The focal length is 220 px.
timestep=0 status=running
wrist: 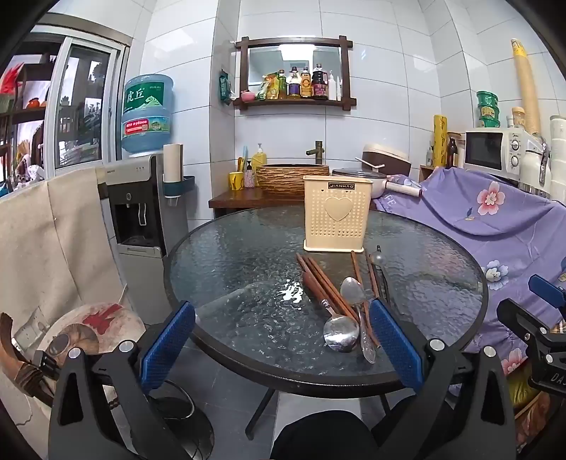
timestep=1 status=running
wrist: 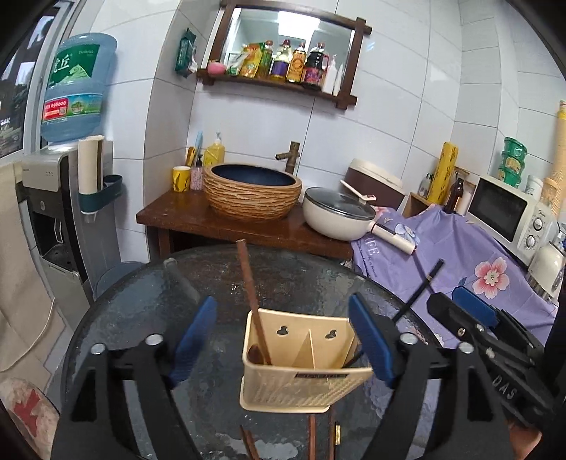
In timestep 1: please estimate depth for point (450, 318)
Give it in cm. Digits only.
10.5
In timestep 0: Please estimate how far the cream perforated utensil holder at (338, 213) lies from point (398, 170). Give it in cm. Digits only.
89.4
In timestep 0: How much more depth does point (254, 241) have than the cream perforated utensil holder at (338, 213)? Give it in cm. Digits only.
10.0
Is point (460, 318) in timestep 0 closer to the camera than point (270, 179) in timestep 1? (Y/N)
Y
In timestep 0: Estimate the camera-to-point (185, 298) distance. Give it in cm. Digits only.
30.9
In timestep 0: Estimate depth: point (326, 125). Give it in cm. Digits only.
122.9
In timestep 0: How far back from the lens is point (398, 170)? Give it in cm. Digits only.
105.8
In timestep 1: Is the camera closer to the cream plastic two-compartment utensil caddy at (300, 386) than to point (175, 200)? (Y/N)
Y
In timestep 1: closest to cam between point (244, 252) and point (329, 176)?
point (244, 252)
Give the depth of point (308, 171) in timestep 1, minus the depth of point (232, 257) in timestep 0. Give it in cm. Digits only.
61.7
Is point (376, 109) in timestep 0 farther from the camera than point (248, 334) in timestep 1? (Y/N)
Y
